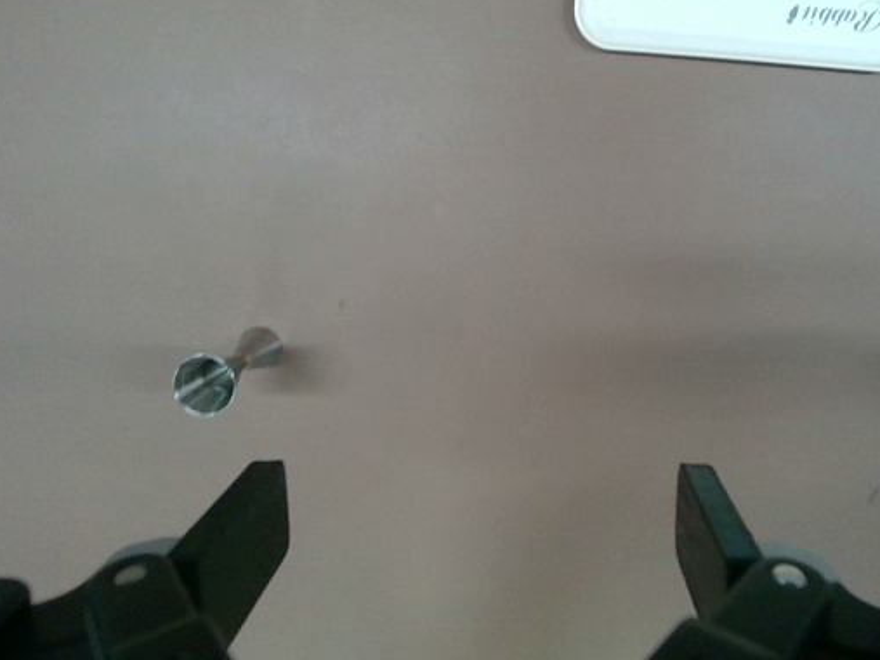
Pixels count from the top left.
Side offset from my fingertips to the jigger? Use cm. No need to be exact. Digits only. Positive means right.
-22
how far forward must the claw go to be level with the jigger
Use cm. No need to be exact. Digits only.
35
